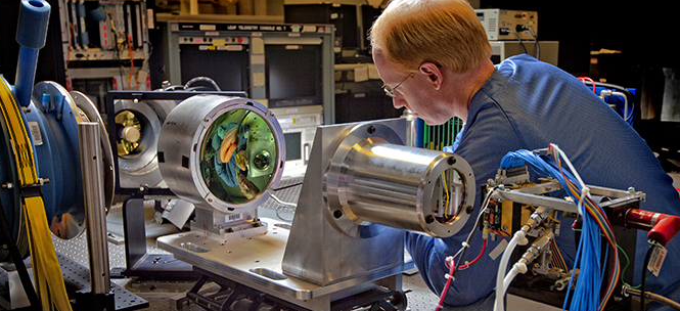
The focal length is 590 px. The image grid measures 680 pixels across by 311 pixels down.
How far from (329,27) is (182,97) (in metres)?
2.74

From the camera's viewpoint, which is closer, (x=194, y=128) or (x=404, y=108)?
(x=194, y=128)

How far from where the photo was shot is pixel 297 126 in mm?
4568

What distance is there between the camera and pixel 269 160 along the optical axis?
1.60m

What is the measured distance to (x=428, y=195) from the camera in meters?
1.03

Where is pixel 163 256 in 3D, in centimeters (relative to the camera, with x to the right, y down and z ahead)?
(-68, 39, 226)

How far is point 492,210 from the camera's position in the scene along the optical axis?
90 cm

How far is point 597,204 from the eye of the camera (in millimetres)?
784

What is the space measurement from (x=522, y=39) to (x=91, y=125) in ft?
9.46

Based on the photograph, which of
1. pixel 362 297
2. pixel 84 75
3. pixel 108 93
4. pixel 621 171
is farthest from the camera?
pixel 84 75

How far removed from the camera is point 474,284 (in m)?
1.08

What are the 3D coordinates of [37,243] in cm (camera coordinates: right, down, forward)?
(-78, 23, 151)

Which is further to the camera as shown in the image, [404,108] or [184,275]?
[404,108]

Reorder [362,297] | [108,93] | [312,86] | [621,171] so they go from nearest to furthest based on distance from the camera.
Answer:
[621,171], [362,297], [108,93], [312,86]

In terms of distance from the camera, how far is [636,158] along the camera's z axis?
1098mm

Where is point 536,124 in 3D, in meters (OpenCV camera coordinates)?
(0.35, -0.06, 1.06)

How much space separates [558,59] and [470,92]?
3.69 metres

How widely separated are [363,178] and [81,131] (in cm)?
80

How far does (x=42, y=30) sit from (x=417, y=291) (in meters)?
1.44

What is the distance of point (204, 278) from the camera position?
156 cm

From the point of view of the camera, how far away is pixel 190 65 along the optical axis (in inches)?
160

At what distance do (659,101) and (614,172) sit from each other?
438 cm

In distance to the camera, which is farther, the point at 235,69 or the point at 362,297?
the point at 235,69
